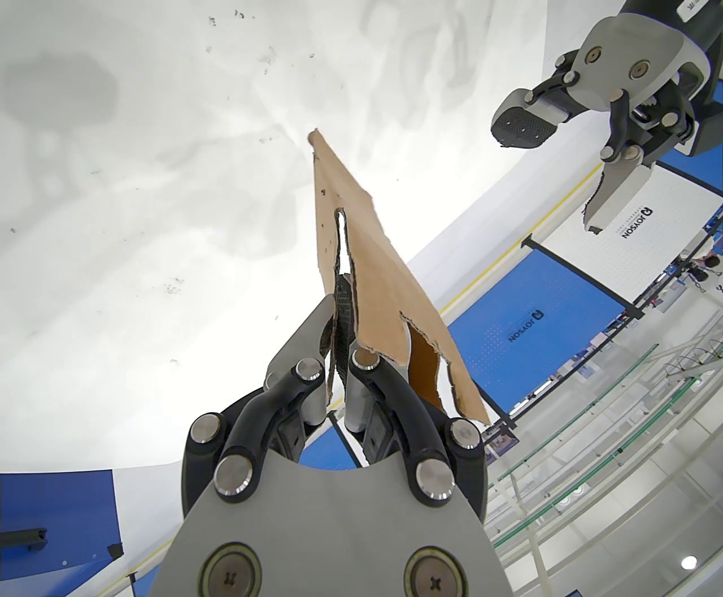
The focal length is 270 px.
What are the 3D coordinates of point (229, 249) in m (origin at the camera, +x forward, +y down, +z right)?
(0.311, -0.046, -0.132)

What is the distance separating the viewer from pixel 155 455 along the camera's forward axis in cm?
49.5

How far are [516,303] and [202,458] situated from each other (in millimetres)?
3100

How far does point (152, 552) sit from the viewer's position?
9.433ft

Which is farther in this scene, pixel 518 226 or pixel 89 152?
pixel 518 226

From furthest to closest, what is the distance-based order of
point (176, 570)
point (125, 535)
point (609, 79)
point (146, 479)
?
1. point (125, 535)
2. point (146, 479)
3. point (609, 79)
4. point (176, 570)

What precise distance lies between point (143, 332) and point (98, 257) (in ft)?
0.366

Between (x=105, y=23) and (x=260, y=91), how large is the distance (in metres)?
0.109

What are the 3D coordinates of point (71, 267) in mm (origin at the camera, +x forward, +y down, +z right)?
(237, -20, -246)

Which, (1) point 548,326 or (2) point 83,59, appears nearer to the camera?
(2) point 83,59

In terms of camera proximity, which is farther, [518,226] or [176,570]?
[518,226]

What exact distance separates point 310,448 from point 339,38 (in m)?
3.748

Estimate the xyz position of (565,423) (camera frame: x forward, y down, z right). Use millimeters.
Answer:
(3261, 1721, 2876)

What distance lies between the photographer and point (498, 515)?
3531 millimetres

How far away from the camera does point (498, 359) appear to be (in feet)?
8.315

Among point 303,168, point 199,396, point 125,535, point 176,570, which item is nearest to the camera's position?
point 176,570

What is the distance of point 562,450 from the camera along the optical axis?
10.751ft

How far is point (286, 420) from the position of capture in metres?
0.074

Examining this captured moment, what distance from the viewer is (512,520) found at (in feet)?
11.305

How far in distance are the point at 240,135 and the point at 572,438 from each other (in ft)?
15.563

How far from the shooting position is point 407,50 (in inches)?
10.47

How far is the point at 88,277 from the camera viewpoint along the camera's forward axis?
25.1 cm

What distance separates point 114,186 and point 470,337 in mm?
2983
